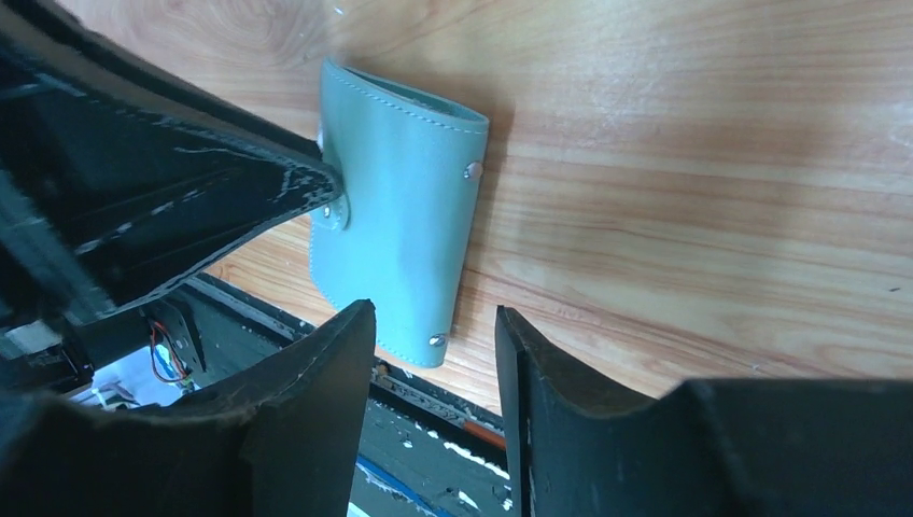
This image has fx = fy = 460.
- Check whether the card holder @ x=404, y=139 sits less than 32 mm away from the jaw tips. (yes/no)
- No.
